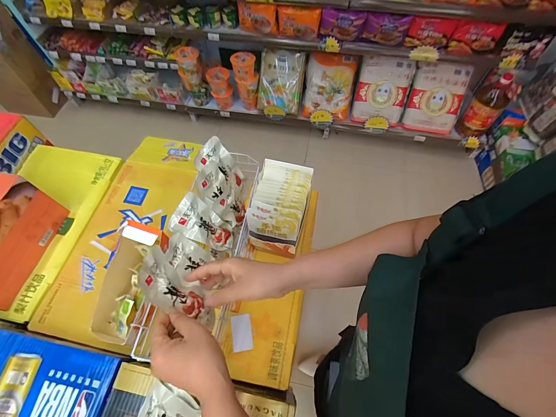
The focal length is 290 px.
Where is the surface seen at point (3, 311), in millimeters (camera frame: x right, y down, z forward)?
(-522, 196, 545)

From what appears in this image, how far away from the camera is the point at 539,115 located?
1576 millimetres

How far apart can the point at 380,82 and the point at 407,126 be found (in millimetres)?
308

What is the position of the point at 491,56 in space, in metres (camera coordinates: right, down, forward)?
(1.095, -0.779, 1.473)

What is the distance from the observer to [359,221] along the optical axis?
224.8 centimetres

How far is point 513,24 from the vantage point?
1.352 meters

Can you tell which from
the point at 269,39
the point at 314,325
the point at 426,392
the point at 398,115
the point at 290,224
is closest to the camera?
the point at 426,392

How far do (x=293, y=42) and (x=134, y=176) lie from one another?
1184 millimetres

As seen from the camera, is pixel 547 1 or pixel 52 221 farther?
pixel 547 1

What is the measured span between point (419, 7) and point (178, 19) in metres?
1.177

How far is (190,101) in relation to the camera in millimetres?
1774

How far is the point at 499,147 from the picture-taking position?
1.669m

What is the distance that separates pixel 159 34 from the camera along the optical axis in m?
1.549

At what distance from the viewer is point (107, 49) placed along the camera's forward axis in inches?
66.47

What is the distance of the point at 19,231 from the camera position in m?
0.536

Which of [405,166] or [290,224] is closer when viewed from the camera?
[290,224]

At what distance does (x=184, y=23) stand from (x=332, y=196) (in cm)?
142.0

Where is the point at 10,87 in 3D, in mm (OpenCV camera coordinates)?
(-1651, -748, 1768)

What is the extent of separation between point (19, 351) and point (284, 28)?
1523mm

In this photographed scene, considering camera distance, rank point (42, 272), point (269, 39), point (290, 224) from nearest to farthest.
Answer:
point (290, 224)
point (42, 272)
point (269, 39)

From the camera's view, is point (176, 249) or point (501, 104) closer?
point (176, 249)

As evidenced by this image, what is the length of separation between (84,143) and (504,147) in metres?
2.784

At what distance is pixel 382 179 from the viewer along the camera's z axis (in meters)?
2.034
